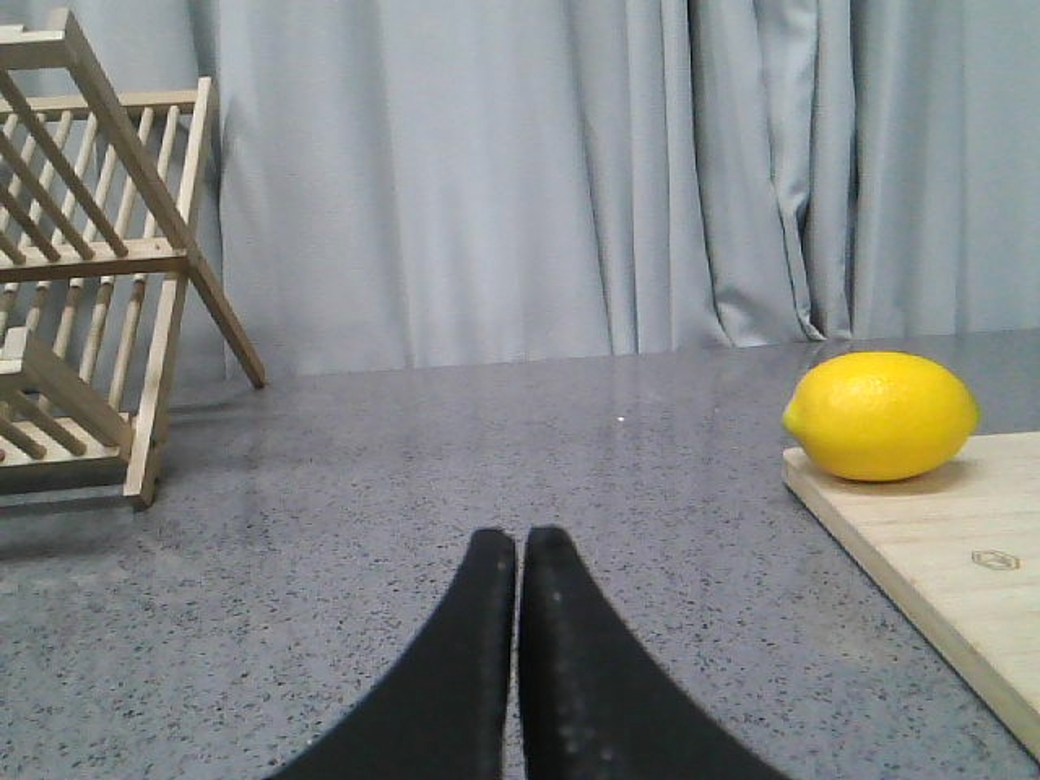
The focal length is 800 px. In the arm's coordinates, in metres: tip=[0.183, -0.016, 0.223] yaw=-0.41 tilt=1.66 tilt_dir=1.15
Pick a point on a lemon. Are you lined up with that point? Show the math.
Lemon: pixel (871, 415)
Where the gripper would land if it went straight down: below the picture
Error right in the picture: about 0.161 m
Error up in the picture: about 0.246 m
Picture right, in the arm's axes = (cos(yaw), sin(yaw)) = (cos(-0.41), sin(-0.41)) = (0.917, -0.399)
Picture up, in the arm's axes = (-sin(yaw), cos(yaw)) = (0.399, 0.917)
Move = error right * picture right + error up * picture up = 0.161 * (0.917, -0.399) + 0.246 * (0.399, 0.917) = (0.246, 0.161) m
New position = tip + move = (0.183, -0.016) + (0.246, 0.161) = (0.429, 0.145) m
Distance to move = sqrt(0.246^2 + 0.161^2) = 0.294 m
Lined up (within 0.02 m)? 0.294 >= 0.02, so no
